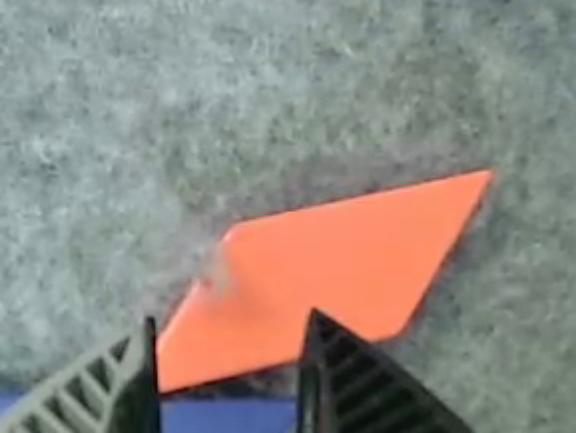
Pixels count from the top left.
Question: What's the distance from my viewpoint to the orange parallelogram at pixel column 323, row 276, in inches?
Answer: 6 in

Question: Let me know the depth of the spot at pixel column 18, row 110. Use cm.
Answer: 16 cm

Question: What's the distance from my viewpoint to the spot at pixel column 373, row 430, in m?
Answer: 0.11 m

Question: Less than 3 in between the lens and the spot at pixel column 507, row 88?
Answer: no

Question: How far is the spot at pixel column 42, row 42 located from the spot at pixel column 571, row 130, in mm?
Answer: 100 mm

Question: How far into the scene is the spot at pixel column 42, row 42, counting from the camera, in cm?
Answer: 16 cm

